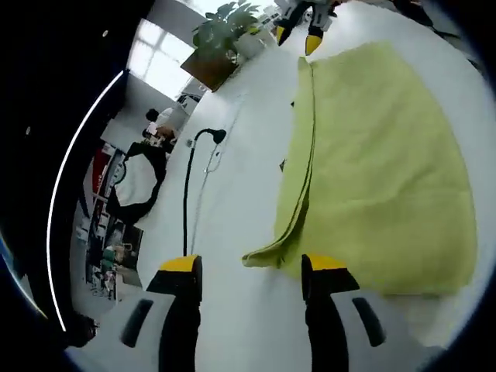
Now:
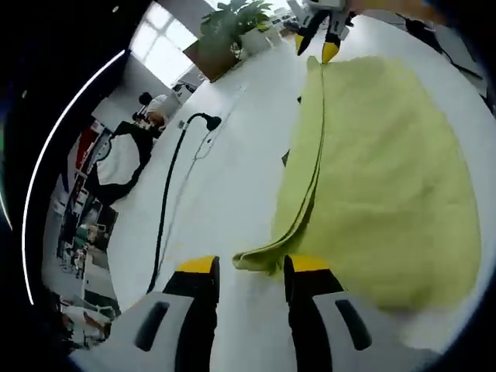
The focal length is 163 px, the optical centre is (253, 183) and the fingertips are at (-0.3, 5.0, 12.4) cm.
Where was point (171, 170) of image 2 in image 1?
[187, 185]
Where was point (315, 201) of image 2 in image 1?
[310, 202]
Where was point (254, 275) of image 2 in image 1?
[266, 271]
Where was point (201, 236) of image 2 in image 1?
[219, 243]
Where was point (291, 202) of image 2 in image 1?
[286, 206]
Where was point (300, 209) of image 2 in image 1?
[294, 211]
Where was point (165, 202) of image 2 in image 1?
[186, 215]
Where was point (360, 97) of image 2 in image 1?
[349, 90]
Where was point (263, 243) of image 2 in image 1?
[265, 244]
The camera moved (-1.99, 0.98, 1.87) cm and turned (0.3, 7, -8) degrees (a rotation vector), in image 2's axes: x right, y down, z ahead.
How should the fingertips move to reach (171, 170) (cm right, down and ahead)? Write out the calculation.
In image 1: (187, 185)
Lens distortion: small
Without the rotation = (187, 185) rotated by (-0.3, -7, 8) degrees = (163, 175)
Shift in x = 163 - 171 = -8 px, too small to triangulate
Depth ≈ 26.4 cm
Right of the camera ≈ -14.6 cm
Down from the camera ≈ -2.3 cm
Offset = (right, down, depth) - fingertips = (-14.6, -2.3, 26.4) - (-0.3, 5.0, 12.4) = (-14.3, -7.3, 14.0) cm
Would the fingertips close on that exact spot? no
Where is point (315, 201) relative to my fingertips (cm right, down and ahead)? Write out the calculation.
In image 1: (310, 202)
Lens distortion: small
Without the rotation = (310, 202) rotated by (-0.3, -7, 8) degrees = (285, 208)
Shift in x = 285 - 315 = -30 px
Pixels from centre = 285 - 253 = 32 px
Depth = (focal length · move right - pixels from centre · move ahead) / shift = (163 · (-1.99) - 32 · 1.87) / (-30) = (-324.37 - 59.84) / (-30) = -384.21 / (-30) = 12.8 cm
Right of the camera ≈ 5.1 cm
Down from the camera ≈ 1.4 cm
Offset = (right, down, depth) - fingertips = (5.1, 1.4, 12.8) - (-0.3, 5.0, 12.4) = (5.4, -3.6, 0.4) cm
Would the fingertips close on that exact spot? no
